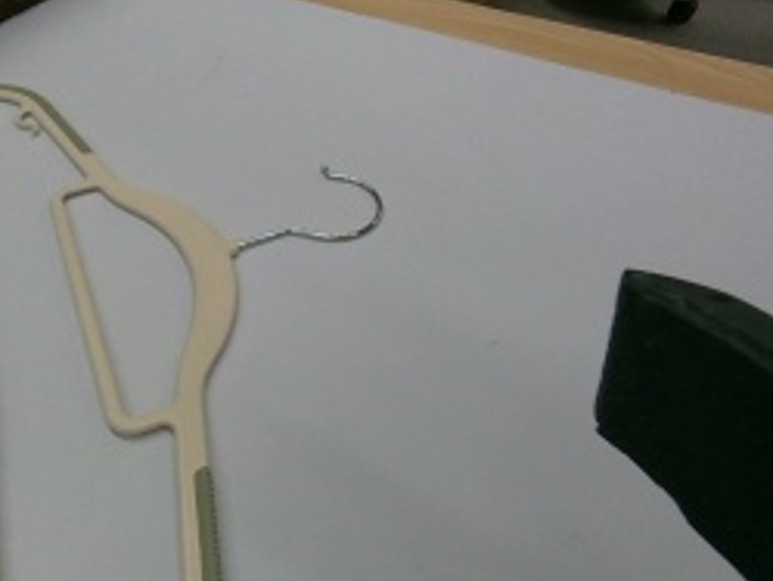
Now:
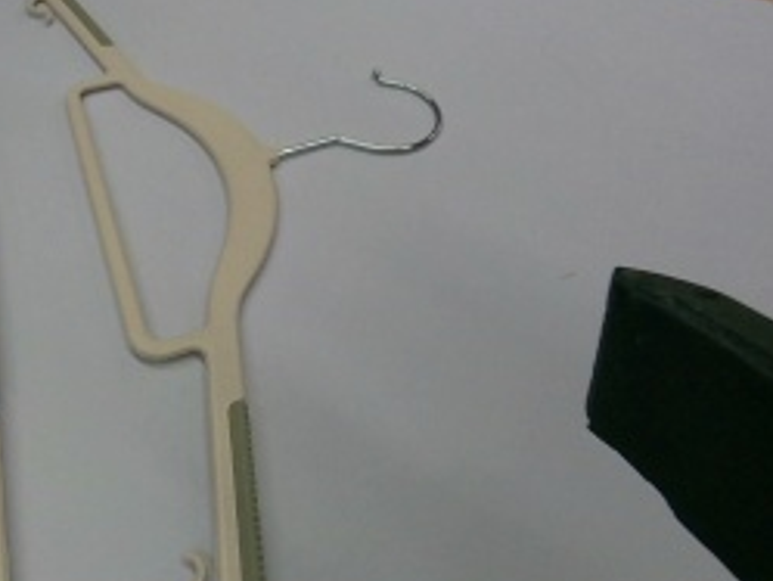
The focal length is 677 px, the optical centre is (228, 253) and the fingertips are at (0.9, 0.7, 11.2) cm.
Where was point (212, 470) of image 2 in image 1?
[181, 531]
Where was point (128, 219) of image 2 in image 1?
[106, 308]
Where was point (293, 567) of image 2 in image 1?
out of view
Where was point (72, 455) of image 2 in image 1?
[57, 523]
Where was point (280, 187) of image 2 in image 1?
[240, 275]
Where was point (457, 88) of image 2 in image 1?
[397, 179]
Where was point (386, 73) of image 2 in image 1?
[333, 167]
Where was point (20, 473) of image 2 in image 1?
[11, 546]
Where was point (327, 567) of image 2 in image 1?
out of view
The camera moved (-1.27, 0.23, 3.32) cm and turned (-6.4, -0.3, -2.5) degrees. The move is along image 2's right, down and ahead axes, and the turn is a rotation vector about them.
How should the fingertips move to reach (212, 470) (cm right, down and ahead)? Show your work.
Same point in image 1: (181, 531)
Lens distortion: small
With the camera's turn undone = (181, 531) rotated by (6.4, 0.3, 2.5) degrees = (176, 444)
Shift in x = 176 - 212 = -36 px
Pixels from centre = 176 - 228 = -52 px
Depth = (focal length * move right - pixels from centre * move ahead) / shift = (677 * (-1.27) - (-52) * 3.32) / (-36) = (-859.79 - (-172.64)) / (-36) = -687.15 / (-36) = 19.1 cm
Right of the camera = (x - centre x) * depth / focal length = (212 - 228) * 19.1 / 677 = -0.5 cm
Down from the camera = (y - centre y) * depth / focal length = (470 - 253) * 19.1 / 677 = 6.1 cm
Offset = (right, down, depth) - fingertips = (-0.5, 6.1, 19.1) - (0.9, 0.7, 11.2) = (-1.4, 5.4, 7.9) cm
Would the fingertips close on that exact spot? no
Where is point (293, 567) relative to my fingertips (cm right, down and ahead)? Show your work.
Same point in image 1: out of view, so can't triangulate
Depth by eye: about 17.4 cm
Right of the camera = (x - centre x) * depth / focal length = (293 - 228) * 17.4 / 677 = 1.7 cm
Down from the camera = (y - centre y) * depth / focal length = (567 - 253) * 17.4 / 677 = 8.1 cm
Offset = (right, down, depth) - fingertips = (1.7, 8.1, 17.4) - (0.9, 0.7, 11.2) = (0.8, 7.4, 6.2) cm
Would the fingertips close on that exact spot? no
